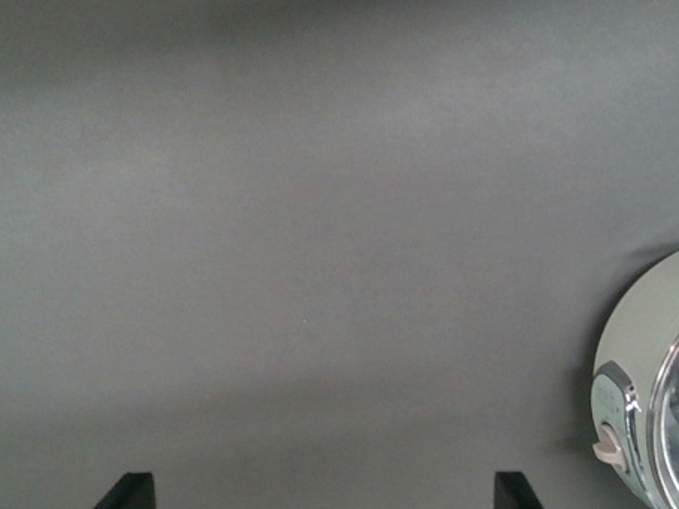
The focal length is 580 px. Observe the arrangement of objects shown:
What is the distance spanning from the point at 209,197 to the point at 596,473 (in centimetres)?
44.8

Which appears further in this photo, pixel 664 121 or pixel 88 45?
pixel 88 45

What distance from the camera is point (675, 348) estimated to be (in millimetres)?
386

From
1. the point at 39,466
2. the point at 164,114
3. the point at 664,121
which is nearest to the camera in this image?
the point at 664,121

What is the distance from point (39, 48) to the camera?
0.548 metres

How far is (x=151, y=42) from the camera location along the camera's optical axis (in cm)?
53.6

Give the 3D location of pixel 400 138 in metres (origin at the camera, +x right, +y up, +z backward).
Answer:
(0.055, 0.103, -0.519)

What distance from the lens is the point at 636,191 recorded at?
501mm

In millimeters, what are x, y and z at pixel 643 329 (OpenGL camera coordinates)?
(232, -57, -430)

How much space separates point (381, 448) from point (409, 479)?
4.2cm

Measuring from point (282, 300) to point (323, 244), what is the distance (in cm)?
6.6

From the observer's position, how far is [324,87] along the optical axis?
52.2 cm

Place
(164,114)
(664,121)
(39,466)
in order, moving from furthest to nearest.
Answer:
(39,466) → (164,114) → (664,121)

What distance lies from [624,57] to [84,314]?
54.8 centimetres

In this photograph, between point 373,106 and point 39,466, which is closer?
point 373,106

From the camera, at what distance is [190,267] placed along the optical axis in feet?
1.814

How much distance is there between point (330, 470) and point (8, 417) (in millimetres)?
339

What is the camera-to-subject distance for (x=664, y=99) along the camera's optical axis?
0.491 metres

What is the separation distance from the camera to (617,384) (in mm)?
428

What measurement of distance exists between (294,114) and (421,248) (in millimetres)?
166

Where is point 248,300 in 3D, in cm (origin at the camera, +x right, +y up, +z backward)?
(-8.6, -4.4, -55.0)

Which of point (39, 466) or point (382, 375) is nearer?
point (382, 375)

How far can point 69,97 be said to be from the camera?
550 millimetres
